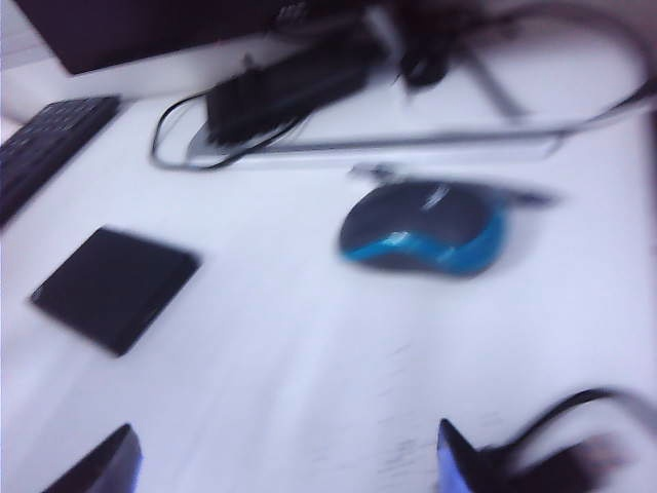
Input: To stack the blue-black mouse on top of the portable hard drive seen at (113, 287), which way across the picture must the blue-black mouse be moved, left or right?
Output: left
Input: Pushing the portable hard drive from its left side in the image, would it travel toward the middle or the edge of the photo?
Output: the middle
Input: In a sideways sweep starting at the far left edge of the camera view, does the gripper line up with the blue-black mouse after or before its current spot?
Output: after
